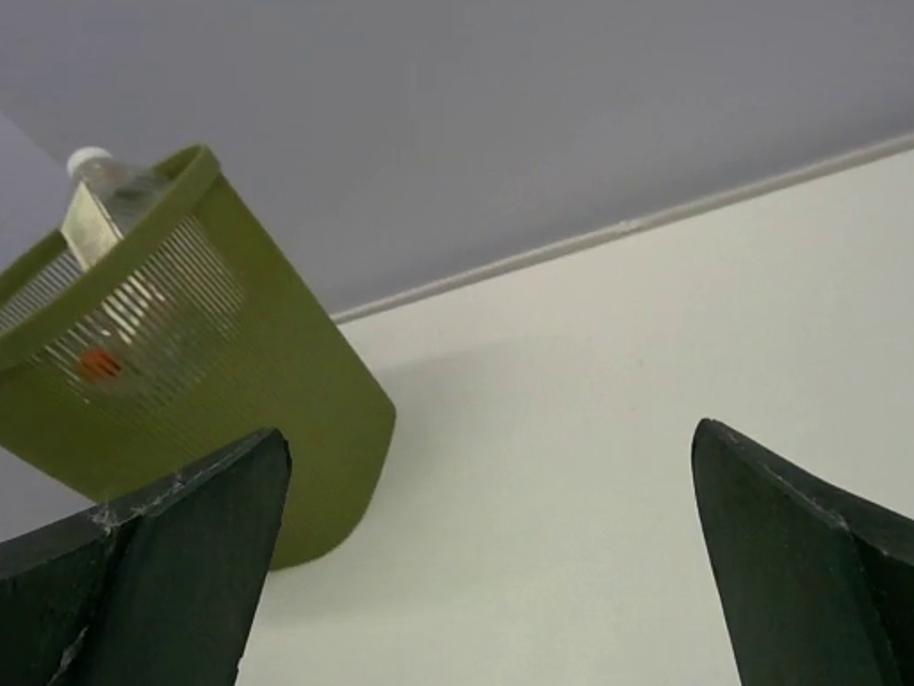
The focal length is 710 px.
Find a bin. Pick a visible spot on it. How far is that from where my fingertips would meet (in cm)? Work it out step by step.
Where the fingertips would meet: at (488, 443), depth: about 14.9 cm
Bin: at (114, 373), depth: about 46.1 cm
Ahead = object depth - fingertip depth = 46.1 - 14.9 = 31.2 cm
Right of the fingertips: about -25.7 cm
Down from the fingertips: about -0.6 cm
Straight-line distance = sqrt(ahead^2 + right^2 + down^2) = sqrt(31.2^2 + (-25.7)^2 + (-0.6)^2) = 40.4 cm
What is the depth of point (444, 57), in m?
0.68
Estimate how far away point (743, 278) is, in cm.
59.2
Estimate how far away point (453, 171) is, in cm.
77.1
